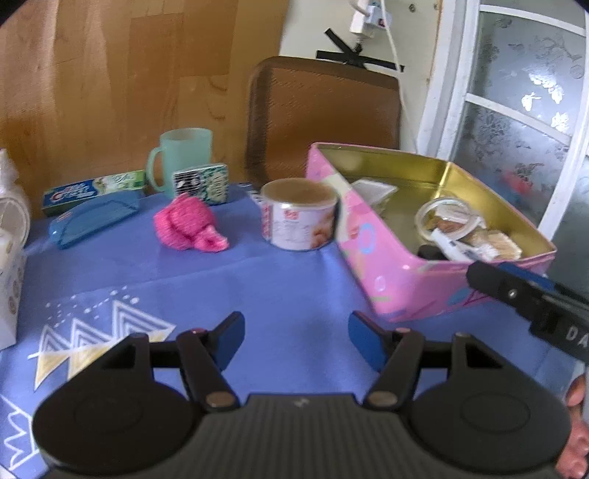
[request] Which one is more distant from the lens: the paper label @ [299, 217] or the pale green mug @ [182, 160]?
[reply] pale green mug
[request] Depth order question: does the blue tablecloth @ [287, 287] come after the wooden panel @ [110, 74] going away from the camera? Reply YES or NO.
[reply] NO
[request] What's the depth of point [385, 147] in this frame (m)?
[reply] 0.581
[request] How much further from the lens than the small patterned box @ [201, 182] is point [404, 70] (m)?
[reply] 0.168
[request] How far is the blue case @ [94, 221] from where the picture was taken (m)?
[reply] 0.285
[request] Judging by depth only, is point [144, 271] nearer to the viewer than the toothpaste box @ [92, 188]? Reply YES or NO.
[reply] YES
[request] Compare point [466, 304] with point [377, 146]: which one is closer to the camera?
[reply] point [466, 304]
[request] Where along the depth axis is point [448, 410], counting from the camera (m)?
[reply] 0.050
